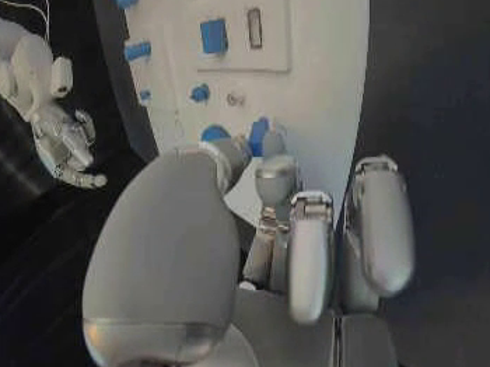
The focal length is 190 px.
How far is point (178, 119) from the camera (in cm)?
26.3
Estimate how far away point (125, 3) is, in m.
0.211
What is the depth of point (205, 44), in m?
0.137
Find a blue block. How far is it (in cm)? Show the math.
Position in the image: (213, 34)
Endpoints: (211, 20), (216, 53)
Span in the image = √((216 − 211)² + (53 − 20)²) = 33 px
Physical span ≈ 2.2 cm
Distance from the camera = focal length × physical span / span in the image = 190 × 2.2 / 33 = 12.7 cm
